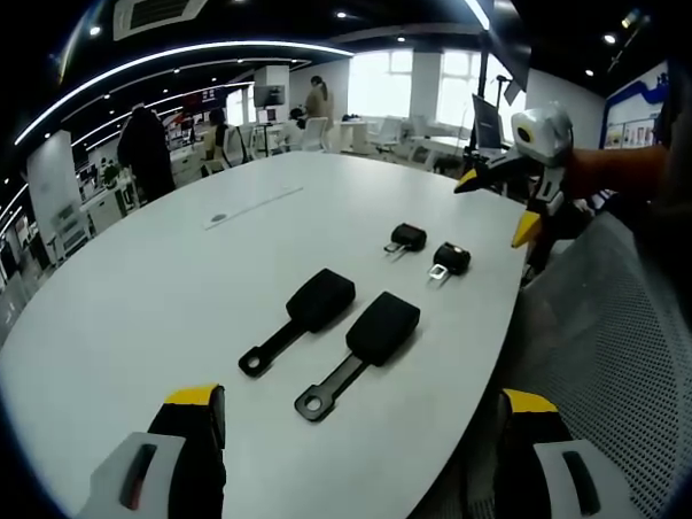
> Which one is closer to the lens, the point at (261, 450) or the point at (261, 98), in this image? Reply in plain English.
In the comparison between the point at (261, 450) and the point at (261, 98), the closer to the camera is the point at (261, 450).
> Estimate the true distance between the point at (261, 98) and the point at (261, 450). Reply in plain English.
From the point at (261, 98) to the point at (261, 450) it is 15.0 ft.
> The point at (488, 241) and the point at (350, 100): distance? Reply in plain English.
The distance from the point at (488, 241) to the point at (350, 100) is 17.4 ft.
> Taking 30 ft as the threshold, is the point at (388, 84) beyond it from the camera? Return a boolean.
False
> Is the point at (488, 241) further back in the scene than the point at (413, 110)? Return a boolean.
False
